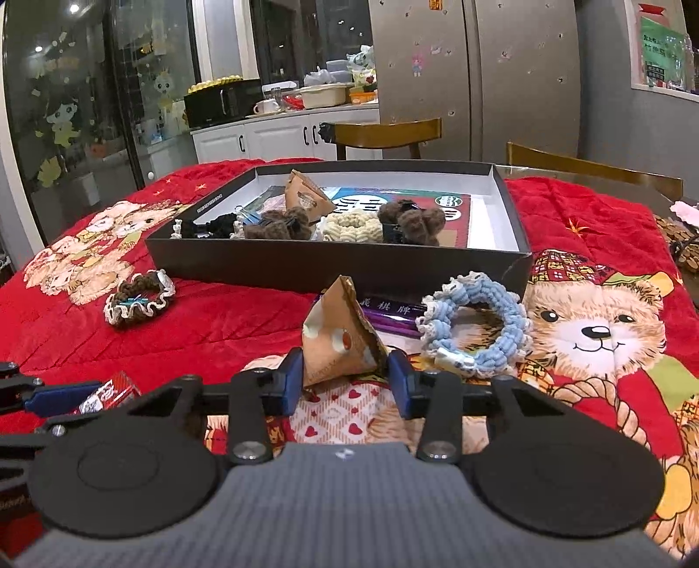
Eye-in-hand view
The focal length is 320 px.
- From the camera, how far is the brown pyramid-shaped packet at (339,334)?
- 14.1 cm
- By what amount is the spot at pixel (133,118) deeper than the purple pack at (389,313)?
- 140.0 cm
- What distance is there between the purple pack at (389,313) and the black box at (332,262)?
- 5.1 cm
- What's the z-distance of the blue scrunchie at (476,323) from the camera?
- 19.0 cm
